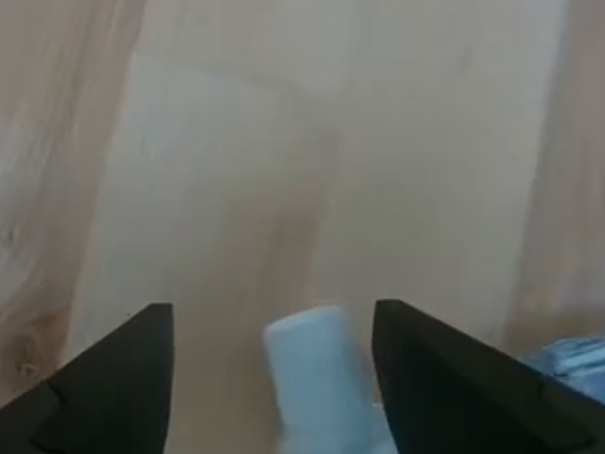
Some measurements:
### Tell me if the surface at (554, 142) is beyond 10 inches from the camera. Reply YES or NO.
NO

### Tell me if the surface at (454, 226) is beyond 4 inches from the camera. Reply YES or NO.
YES

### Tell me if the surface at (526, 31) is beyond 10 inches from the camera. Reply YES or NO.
NO

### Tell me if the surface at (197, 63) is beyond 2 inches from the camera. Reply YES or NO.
YES

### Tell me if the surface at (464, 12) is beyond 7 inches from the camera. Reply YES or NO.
NO

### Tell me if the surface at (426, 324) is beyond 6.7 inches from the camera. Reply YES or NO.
NO

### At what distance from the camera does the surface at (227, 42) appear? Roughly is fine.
Roughly 5 inches

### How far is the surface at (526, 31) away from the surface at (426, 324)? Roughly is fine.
Roughly 3 inches

